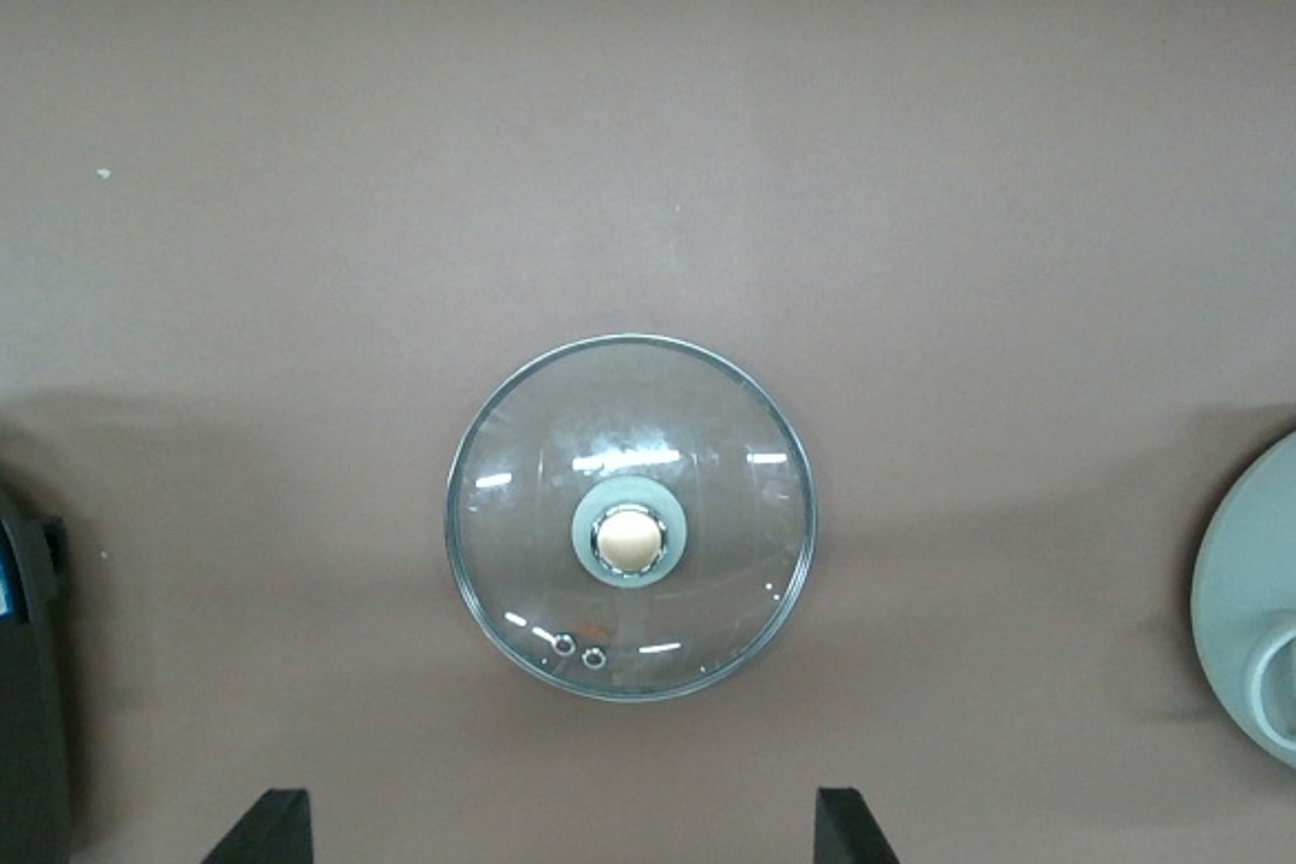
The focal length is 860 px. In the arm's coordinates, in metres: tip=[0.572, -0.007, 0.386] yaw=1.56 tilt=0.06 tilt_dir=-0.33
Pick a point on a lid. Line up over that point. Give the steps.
Lid: pixel (629, 492)
Going straight down, the gripper lands at: (615, 495)
Error right in the picture ≈ 0.009 m
Error up in the picture ≈ 0.001 m
Picture right, in the arm's axes = (cos(yaw), sin(yaw)) = (cos(1.56), sin(1.56)) = (0.011, 1.000)
Picture up, in the arm's axes = (-sin(yaw), cos(yaw)) = (-1.000, 0.011)
Move = error right × picture right + error up × picture up = 0.009 × (0.011, 1.000) + 0.001 × (-1.000, 0.011) = (-0.001, 0.009) m
Target = tip + move = (0.572, -0.007) + (-0.001, 0.009) = (0.571, 0.002) m
Length of the move = √((-0.001)² + 0.009²) = 0.009 m
Lined up already (within 0.02 m)? 0.009 < 0.02, so yes
